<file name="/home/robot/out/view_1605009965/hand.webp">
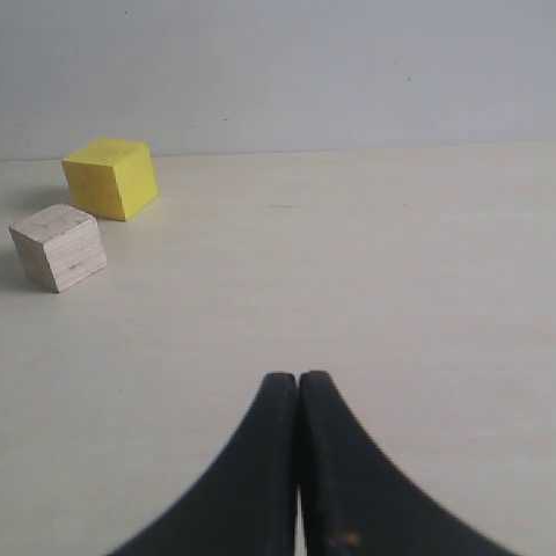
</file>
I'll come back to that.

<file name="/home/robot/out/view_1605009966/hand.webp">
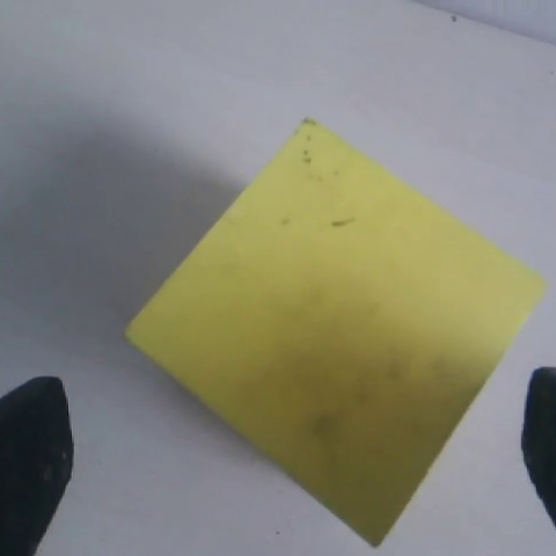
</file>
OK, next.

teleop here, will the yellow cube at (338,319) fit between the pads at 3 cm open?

no

